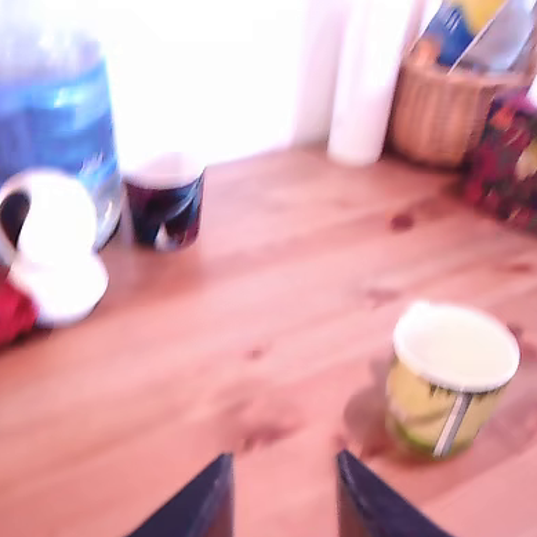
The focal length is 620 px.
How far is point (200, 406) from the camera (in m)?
0.479
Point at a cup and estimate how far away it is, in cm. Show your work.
Pixel: (456, 355)
Endpoints: (401, 440), (478, 311)
Apparent size = sqrt((478 - 401)**2 + (440 - 311)**2) = 150 px
Physical size ~ 10.9 cm
Distance = focal length * physical size / apparent size = 620 * 10.9 / 150 = 45.1 cm
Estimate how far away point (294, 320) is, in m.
0.562
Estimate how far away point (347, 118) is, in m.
0.766
